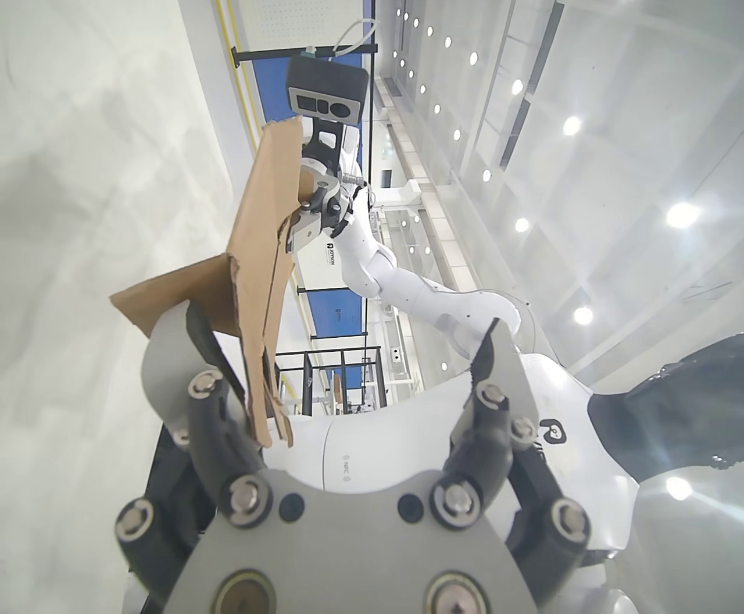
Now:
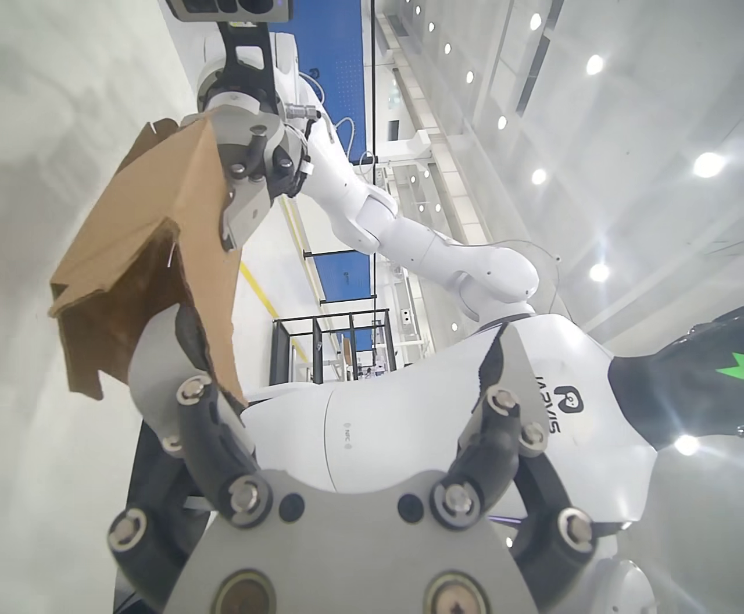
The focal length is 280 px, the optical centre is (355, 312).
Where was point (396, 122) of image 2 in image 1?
[389, 171]
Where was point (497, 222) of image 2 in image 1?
[484, 266]
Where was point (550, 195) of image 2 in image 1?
[532, 242]
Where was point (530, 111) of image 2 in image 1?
[513, 166]
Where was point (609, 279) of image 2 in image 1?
[593, 323]
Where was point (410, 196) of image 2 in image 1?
[401, 239]
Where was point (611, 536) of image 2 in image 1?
[599, 565]
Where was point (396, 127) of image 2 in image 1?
[389, 176]
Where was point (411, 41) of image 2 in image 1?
[404, 101]
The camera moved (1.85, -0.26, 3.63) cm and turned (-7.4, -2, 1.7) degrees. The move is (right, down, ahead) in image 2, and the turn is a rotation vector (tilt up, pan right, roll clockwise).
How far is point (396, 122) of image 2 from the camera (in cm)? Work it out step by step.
In image 1: (389, 171)
Lens distortion: small
With the camera's turn undone = (389, 171) rotated by (7.4, 2, -1.7) degrees = (397, 120)
Parallax in y = 120 - 122 = -2 px, too small to triangulate
Depth by eye ≈ 580.2 cm
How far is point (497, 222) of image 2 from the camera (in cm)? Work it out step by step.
In image 1: (484, 266)
Lens distortion: small
With the camera's turn undone = (484, 266) rotated by (7.4, 2, -1.7) degrees = (498, 222)
Parallax in x = 498 - 497 = 1 px, too small to triangulate
Depth by eye ≈ 506.8 cm
